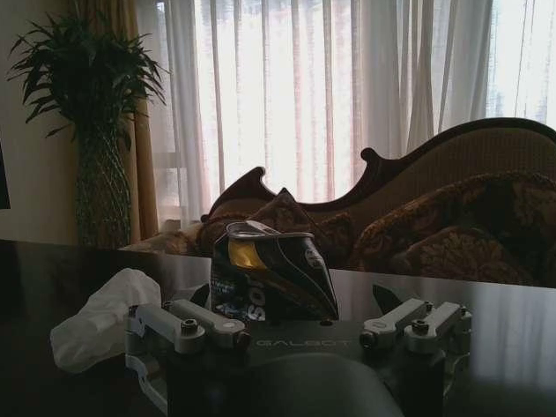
For my depth test, please say which of the spot at pixel (336,261) and the spot at pixel (18,213) is the farther object.
the spot at pixel (18,213)
Distance of the spot at pixel (103,218) from the lens in feet? No need to be exact.
7 ft
Depth to the spot at pixel (415,198), please. In feet, please. No need to be exact.
5 ft
Quick one: the spot at pixel (300,91) or the spot at pixel (80,279), which is farther out from the camera?
the spot at pixel (300,91)
